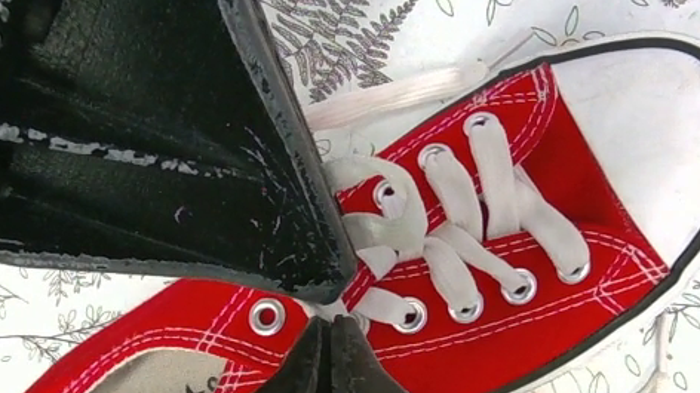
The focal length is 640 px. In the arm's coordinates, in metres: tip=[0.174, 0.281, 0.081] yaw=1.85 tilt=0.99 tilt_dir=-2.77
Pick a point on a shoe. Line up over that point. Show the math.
Shoe: pixel (540, 212)
Going straight down, the gripper lands at: (368, 330)
Offset right in the image ≈ 0.053 m
Offset up in the image ≈ 0.032 m
Image right, in the arm's axes = (cos(yaw), sin(yaw)) = (cos(1.85), sin(1.85)) = (-0.276, 0.961)
Image up, in the arm's axes = (-sin(yaw), cos(yaw)) = (-0.961, -0.276)
Move = offset right × image right + offset up × image up = 0.053 × (-0.276, 0.961) + 0.032 × (-0.961, -0.276) = (-0.045, 0.042) m
Target = tip + move = (0.174, 0.281) + (-0.045, 0.042) = (0.129, 0.323) m
Length of the move = √((-0.045)² + 0.042²) = 0.062 m
Lined up before moving (within 0.02 m)? 0.062 ≥ 0.02, so no
